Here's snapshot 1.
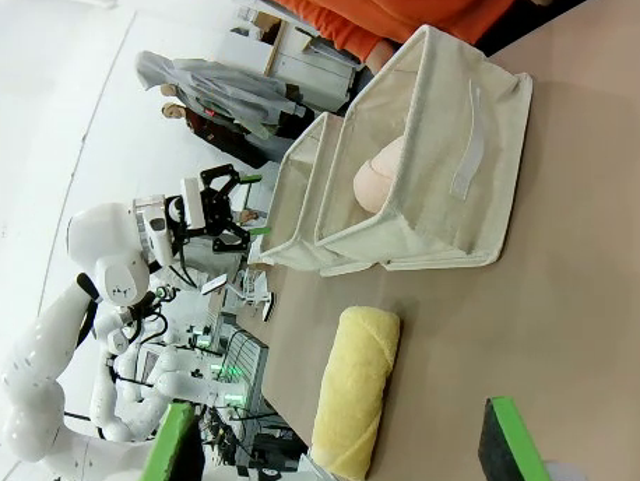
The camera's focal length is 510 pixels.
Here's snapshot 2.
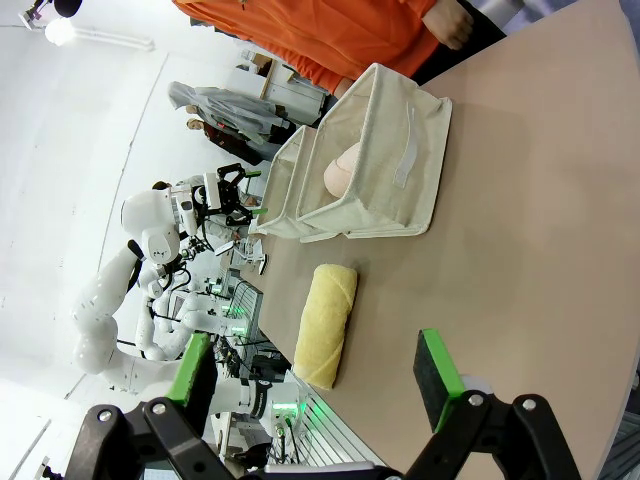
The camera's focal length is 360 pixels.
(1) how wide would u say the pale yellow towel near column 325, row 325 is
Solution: 8.0cm
